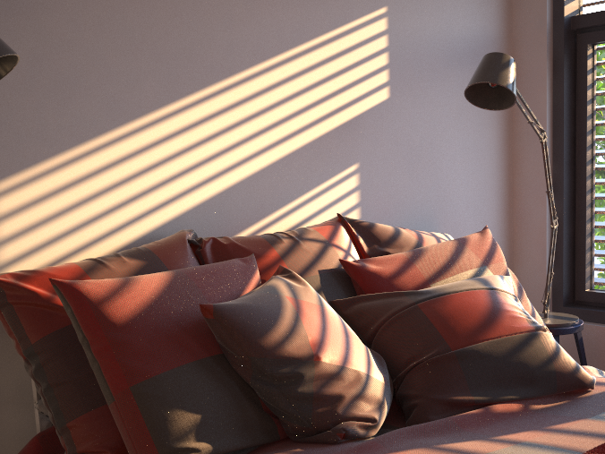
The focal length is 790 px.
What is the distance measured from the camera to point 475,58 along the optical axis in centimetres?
379

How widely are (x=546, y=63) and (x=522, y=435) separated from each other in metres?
2.36

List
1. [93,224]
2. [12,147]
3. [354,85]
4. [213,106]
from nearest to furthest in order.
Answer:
1. [12,147]
2. [93,224]
3. [213,106]
4. [354,85]

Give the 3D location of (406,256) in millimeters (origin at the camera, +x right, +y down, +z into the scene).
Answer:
(368, 105, 2800)

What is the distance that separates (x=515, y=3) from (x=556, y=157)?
2.54ft

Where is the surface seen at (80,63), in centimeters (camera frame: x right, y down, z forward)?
(-70, -51, 253)

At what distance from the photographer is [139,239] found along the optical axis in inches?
105

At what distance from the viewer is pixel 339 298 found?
2.66m

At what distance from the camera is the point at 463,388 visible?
2206 millimetres

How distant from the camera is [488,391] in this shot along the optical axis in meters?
2.22

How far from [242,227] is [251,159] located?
26cm

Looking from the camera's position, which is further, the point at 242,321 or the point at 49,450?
the point at 49,450

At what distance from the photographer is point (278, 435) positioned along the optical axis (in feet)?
6.79

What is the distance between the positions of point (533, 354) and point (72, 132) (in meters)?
1.56

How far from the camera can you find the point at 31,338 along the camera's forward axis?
214cm

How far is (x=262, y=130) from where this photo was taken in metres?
3.00

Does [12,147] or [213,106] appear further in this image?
[213,106]

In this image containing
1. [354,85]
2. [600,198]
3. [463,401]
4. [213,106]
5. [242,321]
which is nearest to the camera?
[242,321]

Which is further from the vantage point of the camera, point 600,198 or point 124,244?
point 600,198

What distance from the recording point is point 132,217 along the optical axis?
105 inches

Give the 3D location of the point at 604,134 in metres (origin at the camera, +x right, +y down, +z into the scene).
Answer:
(1.43, -0.43, 3.82)

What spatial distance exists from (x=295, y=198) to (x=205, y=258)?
2.14 feet

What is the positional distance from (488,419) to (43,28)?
1.75 meters
